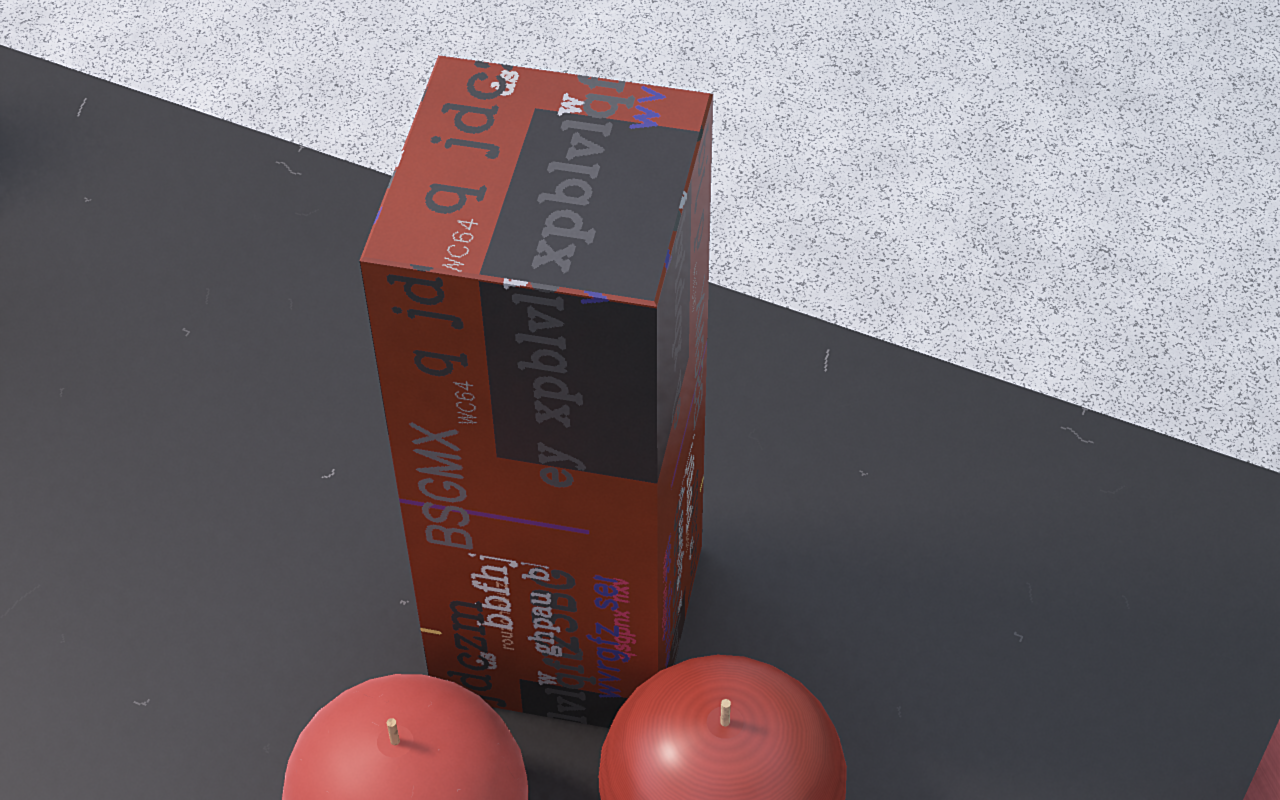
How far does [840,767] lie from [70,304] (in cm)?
33.1

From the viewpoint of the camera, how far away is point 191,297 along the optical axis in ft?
2.494

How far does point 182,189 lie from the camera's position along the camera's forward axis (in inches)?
31.18

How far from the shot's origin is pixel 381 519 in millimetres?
701

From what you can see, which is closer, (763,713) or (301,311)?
(763,713)

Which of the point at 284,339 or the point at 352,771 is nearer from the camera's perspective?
the point at 352,771

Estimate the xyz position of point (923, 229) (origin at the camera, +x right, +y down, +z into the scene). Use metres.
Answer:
(0.215, -0.129, 1.640)

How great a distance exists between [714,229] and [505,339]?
113.7 centimetres

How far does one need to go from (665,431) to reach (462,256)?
3.06 inches

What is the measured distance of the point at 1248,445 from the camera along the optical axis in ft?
4.964

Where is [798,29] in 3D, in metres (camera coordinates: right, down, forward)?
(0.130, -0.304, 1.777)

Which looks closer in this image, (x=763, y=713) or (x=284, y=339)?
(x=763, y=713)

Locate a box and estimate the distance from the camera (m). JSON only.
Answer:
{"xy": [547, 377], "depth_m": 0.522}

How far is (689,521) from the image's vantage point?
642mm

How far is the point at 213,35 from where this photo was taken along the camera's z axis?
70.01 inches

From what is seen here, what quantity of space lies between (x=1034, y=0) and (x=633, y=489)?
1.335 m

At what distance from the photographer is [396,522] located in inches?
27.58

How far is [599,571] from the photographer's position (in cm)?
58.5
